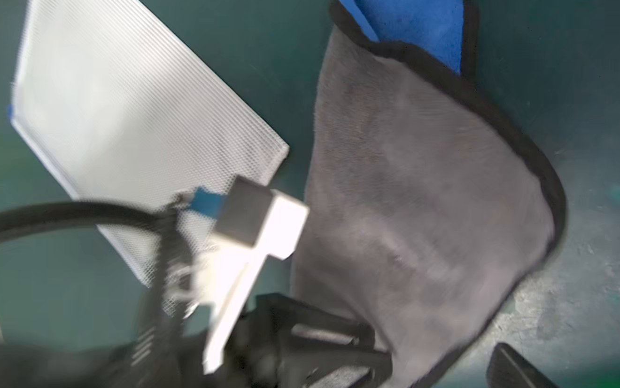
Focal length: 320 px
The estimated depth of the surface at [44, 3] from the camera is 353 millimeters.
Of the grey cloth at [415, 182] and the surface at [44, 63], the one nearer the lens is the grey cloth at [415, 182].
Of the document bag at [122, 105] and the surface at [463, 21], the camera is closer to the surface at [463, 21].
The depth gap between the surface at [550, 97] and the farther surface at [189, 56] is 104 millimeters.
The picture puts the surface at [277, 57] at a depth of 244 millimeters.
